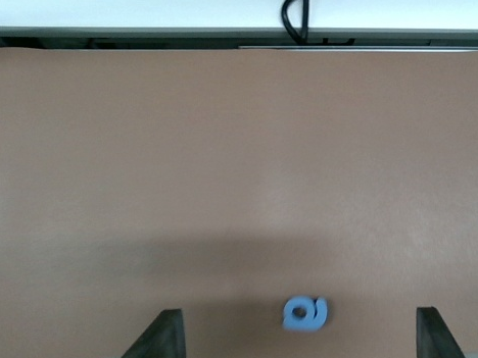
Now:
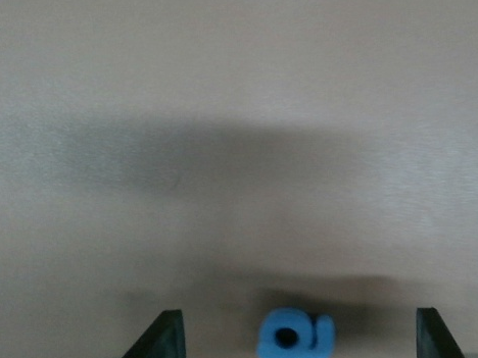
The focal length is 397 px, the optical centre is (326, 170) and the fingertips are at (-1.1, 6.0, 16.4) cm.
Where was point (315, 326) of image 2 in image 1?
[315, 304]
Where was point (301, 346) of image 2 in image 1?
[308, 317]
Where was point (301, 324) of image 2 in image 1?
[308, 304]
